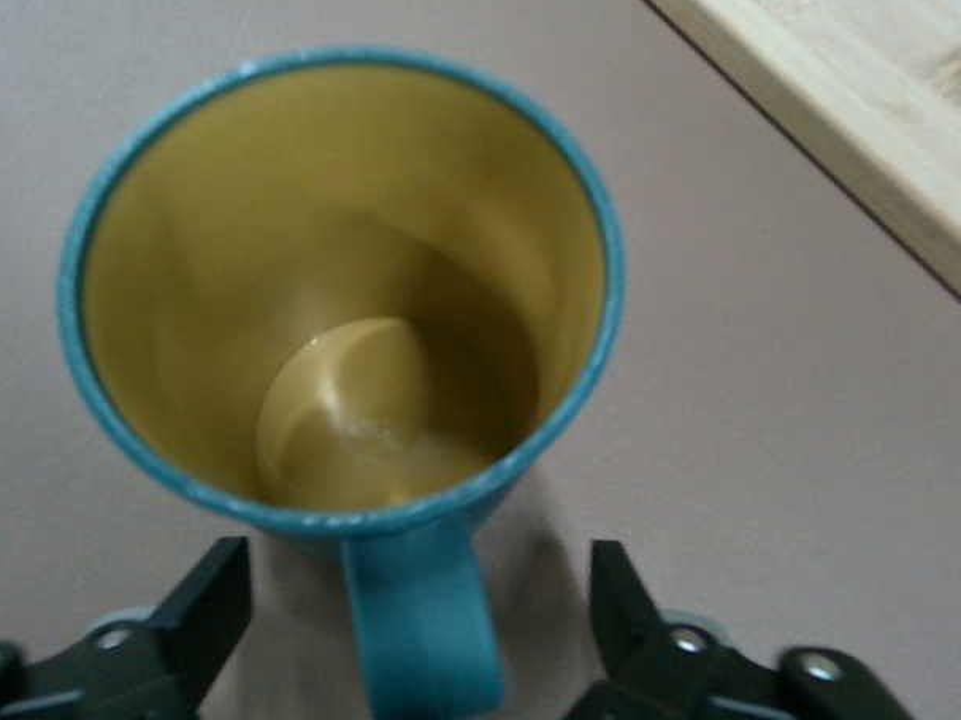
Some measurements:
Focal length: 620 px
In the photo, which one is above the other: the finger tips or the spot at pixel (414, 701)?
the finger tips
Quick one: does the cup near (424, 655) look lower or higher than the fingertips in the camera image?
lower
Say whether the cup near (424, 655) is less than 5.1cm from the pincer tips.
no
